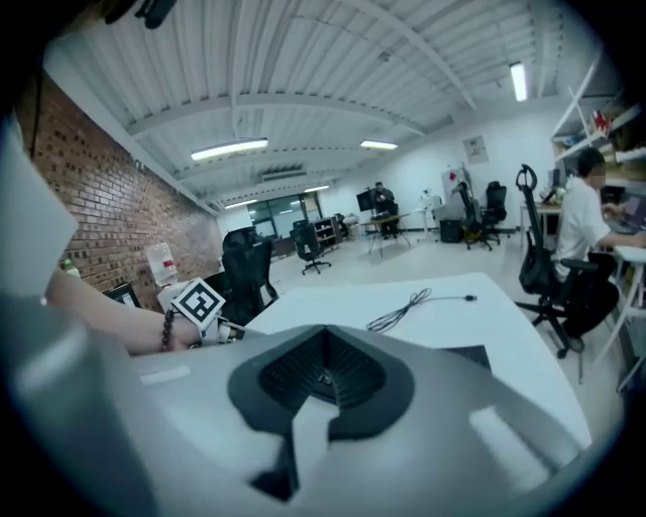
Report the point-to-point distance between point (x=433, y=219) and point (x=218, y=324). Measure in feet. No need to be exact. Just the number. 16
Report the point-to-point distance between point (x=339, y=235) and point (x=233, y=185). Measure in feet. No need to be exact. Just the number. 12
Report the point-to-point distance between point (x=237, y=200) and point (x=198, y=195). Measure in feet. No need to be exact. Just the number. 4
